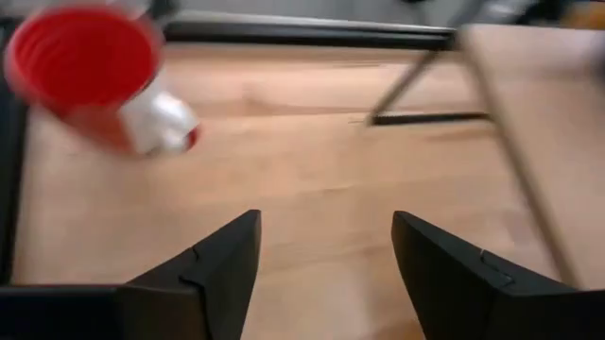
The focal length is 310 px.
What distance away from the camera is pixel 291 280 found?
270 mm

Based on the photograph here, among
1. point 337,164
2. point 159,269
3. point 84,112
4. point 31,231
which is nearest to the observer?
point 159,269

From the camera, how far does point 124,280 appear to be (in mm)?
235

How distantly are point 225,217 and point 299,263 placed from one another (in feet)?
0.26

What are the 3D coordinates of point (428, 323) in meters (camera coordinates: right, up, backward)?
(0.034, -0.041, -0.082)

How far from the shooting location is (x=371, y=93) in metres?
0.37

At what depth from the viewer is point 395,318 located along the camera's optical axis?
0.28m

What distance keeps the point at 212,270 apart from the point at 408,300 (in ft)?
0.91

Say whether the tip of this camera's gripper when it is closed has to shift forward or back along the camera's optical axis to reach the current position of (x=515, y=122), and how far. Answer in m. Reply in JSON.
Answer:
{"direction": "forward", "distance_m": 0.091}

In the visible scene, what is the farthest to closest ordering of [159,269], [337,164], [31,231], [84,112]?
[337,164] → [31,231] → [84,112] → [159,269]

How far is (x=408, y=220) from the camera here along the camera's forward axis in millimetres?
94

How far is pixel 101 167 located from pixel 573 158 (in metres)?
0.36

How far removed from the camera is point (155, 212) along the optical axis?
25.8cm

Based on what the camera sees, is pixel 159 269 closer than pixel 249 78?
Yes

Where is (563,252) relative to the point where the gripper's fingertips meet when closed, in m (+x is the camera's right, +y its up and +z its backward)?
(0.140, -0.027, -0.065)

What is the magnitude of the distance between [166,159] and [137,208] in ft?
0.16

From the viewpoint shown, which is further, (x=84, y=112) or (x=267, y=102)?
(x=267, y=102)

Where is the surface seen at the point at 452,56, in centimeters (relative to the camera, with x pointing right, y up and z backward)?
(21.4, 16.9, -43.9)

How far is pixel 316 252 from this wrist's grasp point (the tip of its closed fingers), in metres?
0.18

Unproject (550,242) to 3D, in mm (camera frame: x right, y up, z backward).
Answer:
(145, -41, -178)

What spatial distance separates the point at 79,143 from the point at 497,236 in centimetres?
43.7

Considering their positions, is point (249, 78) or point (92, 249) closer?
point (92, 249)

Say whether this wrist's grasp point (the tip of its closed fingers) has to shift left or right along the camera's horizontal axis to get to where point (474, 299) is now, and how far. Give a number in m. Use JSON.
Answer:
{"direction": "right", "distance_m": 0.026}

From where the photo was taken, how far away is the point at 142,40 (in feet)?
0.65

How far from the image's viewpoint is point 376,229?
31.0 cm

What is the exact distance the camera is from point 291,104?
333 millimetres

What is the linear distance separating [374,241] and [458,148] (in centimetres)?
17.6
